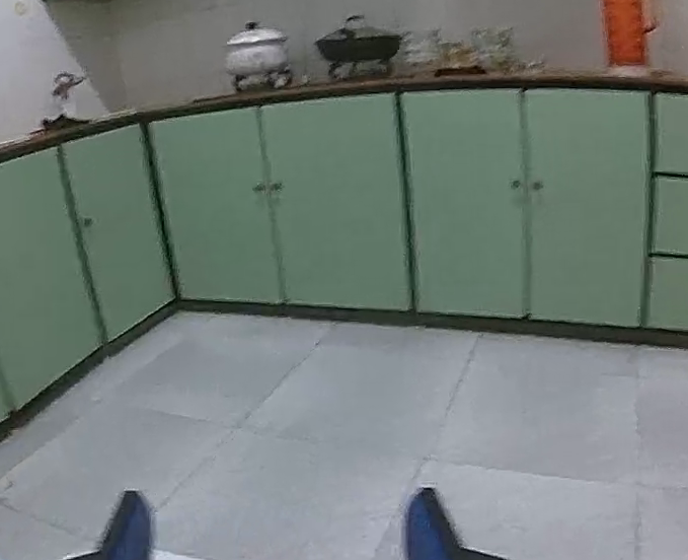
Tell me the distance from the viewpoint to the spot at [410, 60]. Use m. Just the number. 1.91
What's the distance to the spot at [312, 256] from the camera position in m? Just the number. 2.12
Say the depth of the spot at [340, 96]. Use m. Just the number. 1.88
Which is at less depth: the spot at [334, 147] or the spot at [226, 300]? spot at [334, 147]
